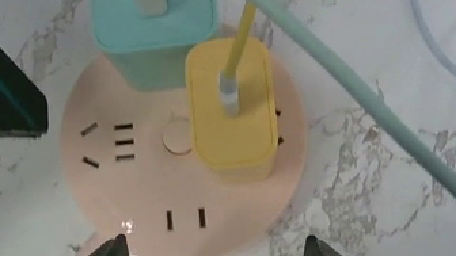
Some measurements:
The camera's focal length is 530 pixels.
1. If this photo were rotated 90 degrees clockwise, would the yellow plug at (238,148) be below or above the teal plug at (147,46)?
below
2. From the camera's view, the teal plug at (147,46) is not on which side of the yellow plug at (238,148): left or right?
right
